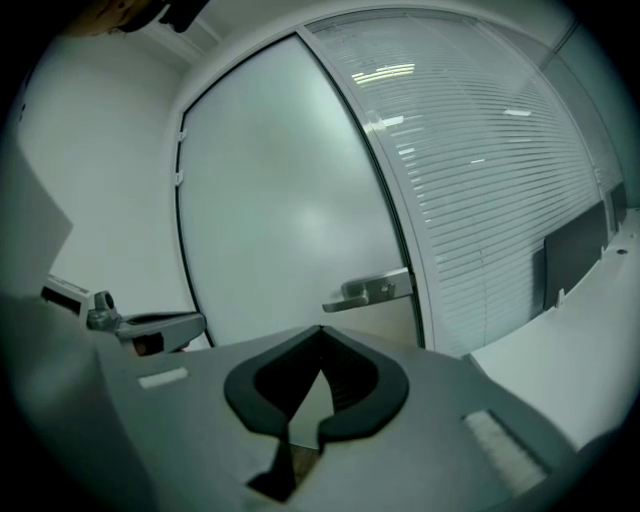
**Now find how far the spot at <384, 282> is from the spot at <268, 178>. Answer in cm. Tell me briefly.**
Close to 44.5 centimeters.

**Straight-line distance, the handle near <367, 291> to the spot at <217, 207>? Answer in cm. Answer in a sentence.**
The distance is about 59.5 centimeters.

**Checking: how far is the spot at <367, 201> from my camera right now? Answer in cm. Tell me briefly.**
About 35.5 centimeters from the camera.

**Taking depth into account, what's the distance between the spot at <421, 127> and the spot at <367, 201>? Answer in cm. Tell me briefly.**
Around 26.3 centimeters.

